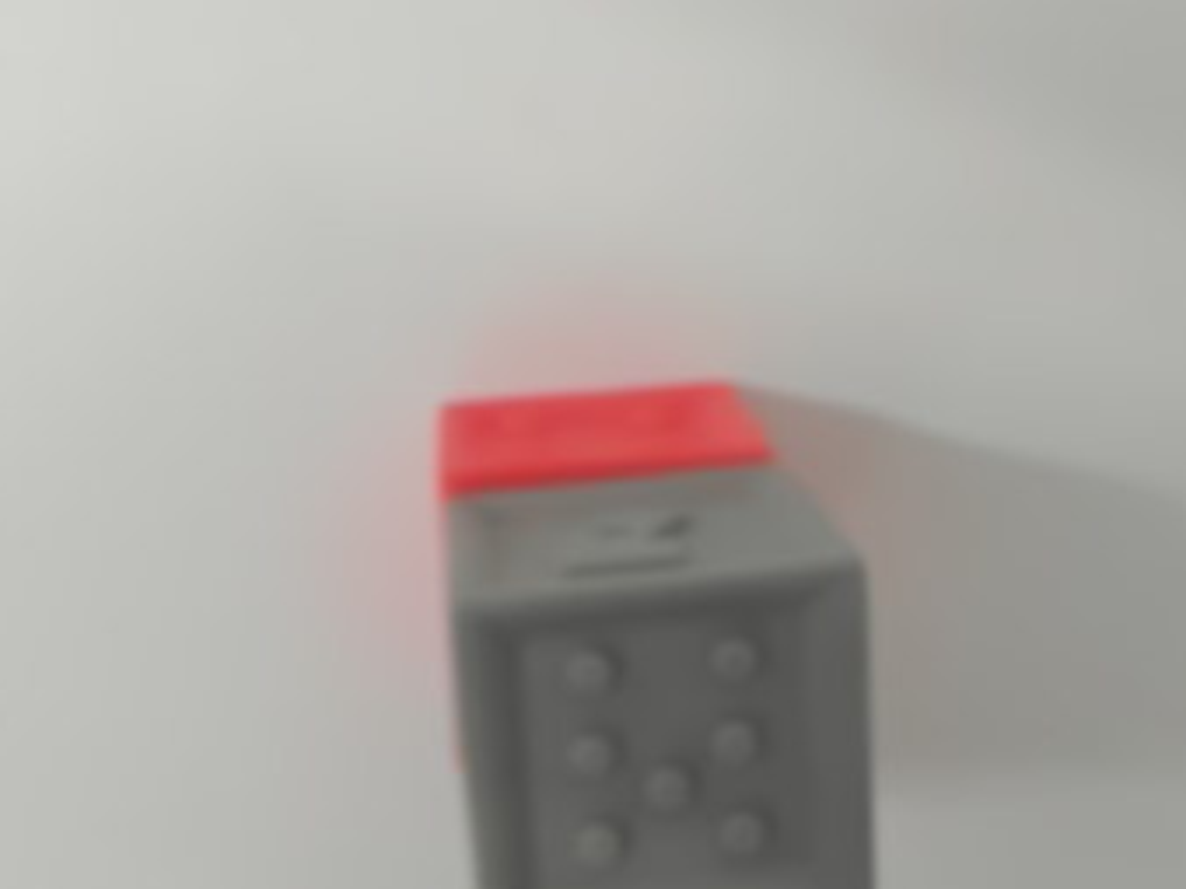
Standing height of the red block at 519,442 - 5 centimeters
